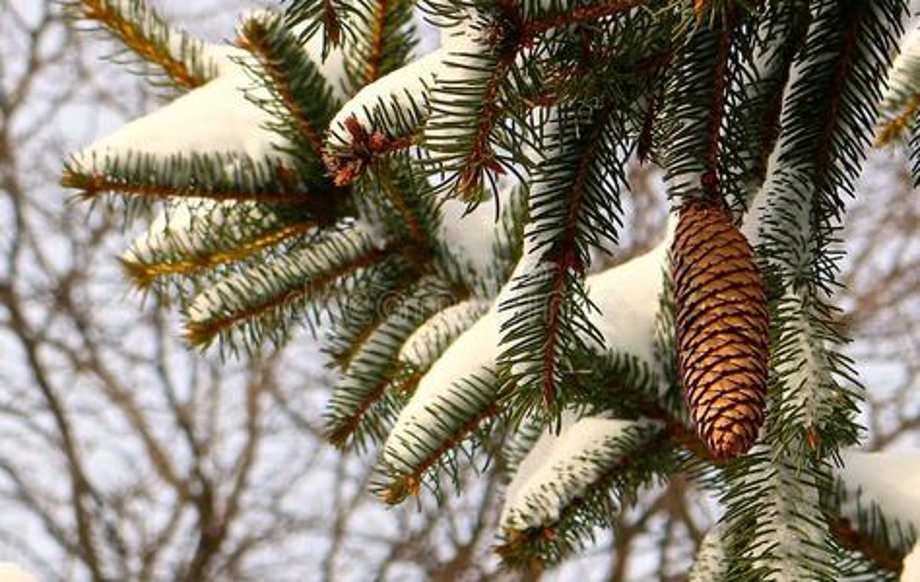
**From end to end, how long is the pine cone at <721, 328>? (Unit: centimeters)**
about 10.5 centimeters

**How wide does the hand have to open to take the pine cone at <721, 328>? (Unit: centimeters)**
about 3.7 centimeters

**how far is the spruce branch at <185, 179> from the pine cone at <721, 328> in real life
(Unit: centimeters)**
about 46.4 centimeters

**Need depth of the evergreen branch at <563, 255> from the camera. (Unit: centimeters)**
about 77.0 centimeters

